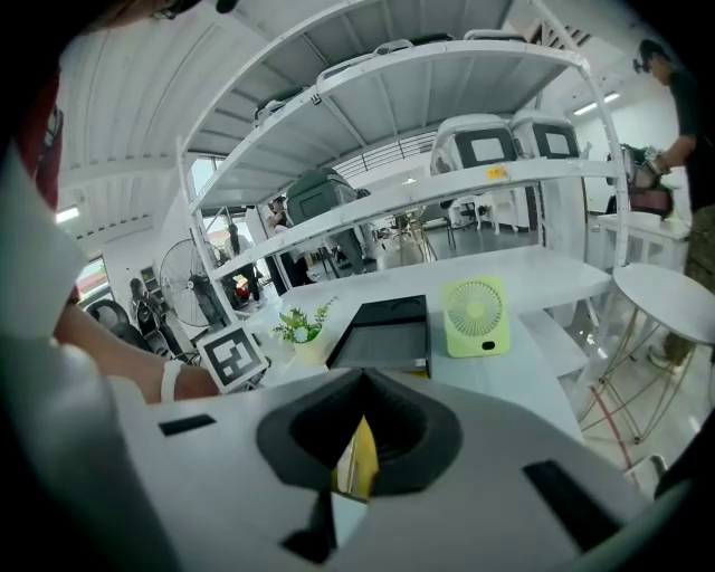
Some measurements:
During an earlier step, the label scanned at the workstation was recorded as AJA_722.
Q1. Is the spot at pixel (x=249, y=342) nearer to the camera than the spot at pixel (x=346, y=336), or the other way round?
A1. the spot at pixel (x=249, y=342)

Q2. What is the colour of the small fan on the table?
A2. The small fan is light green.

Q3. camera to the spot located at (x=385, y=331) distance pls
A3. 39.4 centimeters

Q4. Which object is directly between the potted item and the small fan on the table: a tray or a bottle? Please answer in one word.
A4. Tray

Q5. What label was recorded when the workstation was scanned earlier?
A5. The label was AJA_722.

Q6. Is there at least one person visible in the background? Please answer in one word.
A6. Yes

